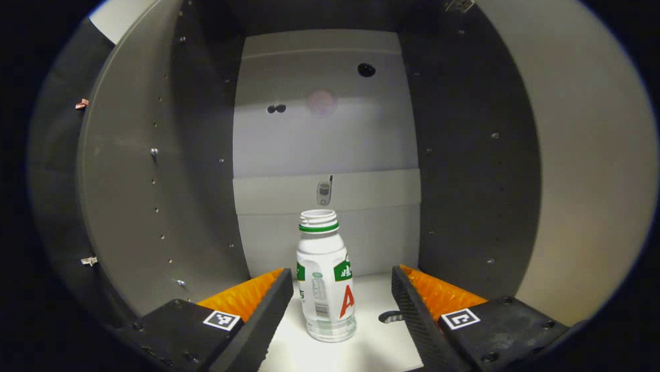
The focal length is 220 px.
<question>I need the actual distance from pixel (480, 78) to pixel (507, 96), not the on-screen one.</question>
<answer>approx. 5.1 centimeters</answer>
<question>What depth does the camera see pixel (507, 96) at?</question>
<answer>approx. 13.4 centimeters</answer>
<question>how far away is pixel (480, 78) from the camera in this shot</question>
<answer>approx. 16.6 centimeters</answer>
